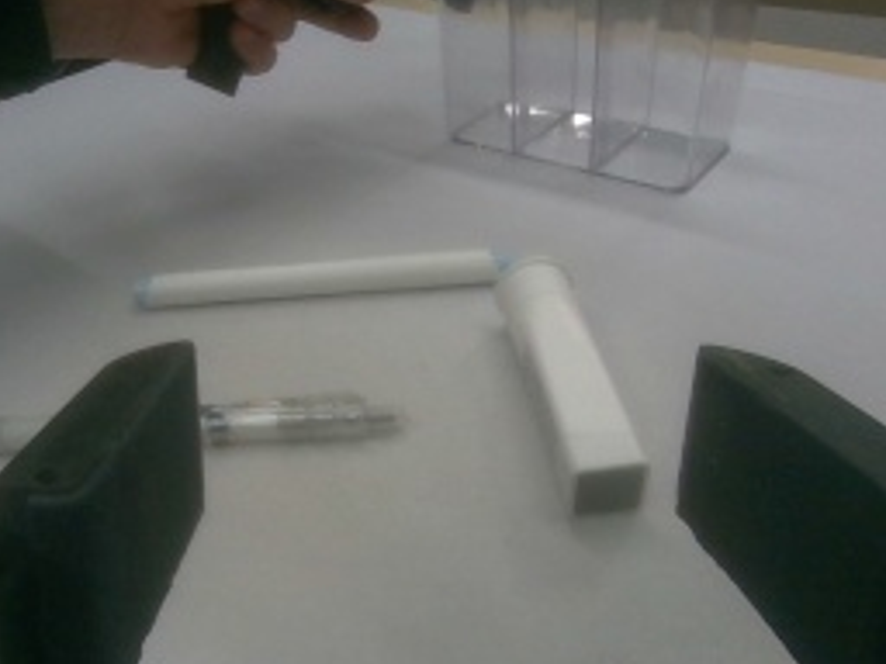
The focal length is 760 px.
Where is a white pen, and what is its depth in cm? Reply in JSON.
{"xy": [327, 416], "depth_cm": 24.0}
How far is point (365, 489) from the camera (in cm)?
21.5
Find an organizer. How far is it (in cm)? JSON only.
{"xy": [597, 12], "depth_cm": 30.0}
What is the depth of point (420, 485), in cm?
21.4
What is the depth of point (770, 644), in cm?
16.7
